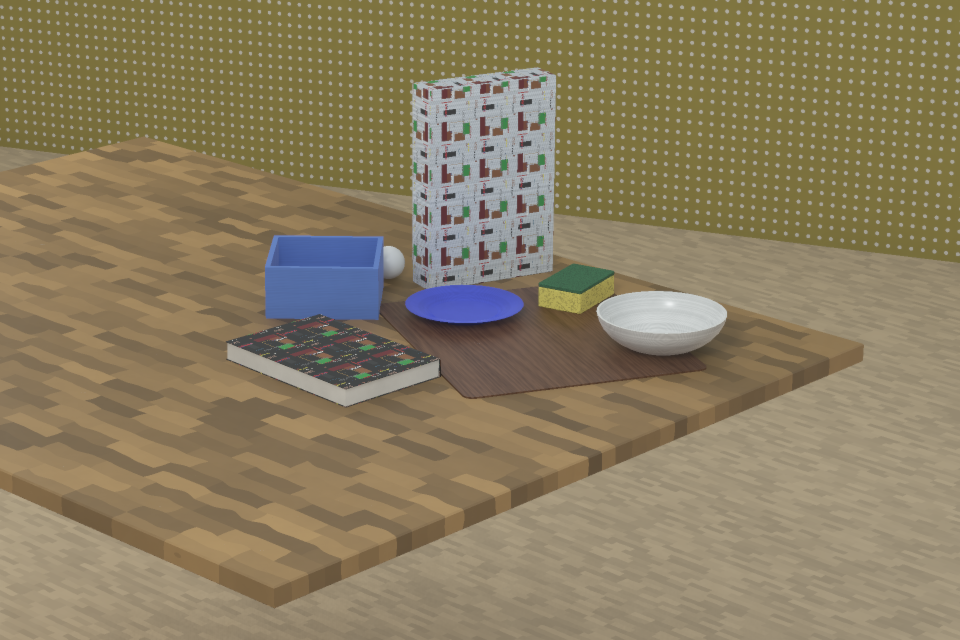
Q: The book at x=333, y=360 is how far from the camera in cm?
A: I'd estimate 367 centimeters.
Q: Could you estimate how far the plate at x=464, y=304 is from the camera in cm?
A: About 395 centimeters.
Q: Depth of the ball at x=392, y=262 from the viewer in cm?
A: Somewhere near 405 centimeters.
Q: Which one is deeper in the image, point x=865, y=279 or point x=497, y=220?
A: Point x=865, y=279.
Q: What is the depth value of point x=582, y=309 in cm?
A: It's roughly 392 centimeters from the lens.
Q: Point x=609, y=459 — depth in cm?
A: The depth is 345 centimeters.
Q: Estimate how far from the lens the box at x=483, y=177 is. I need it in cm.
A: Approximately 401 centimeters.
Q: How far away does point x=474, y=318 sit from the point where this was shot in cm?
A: About 389 centimeters from the camera.
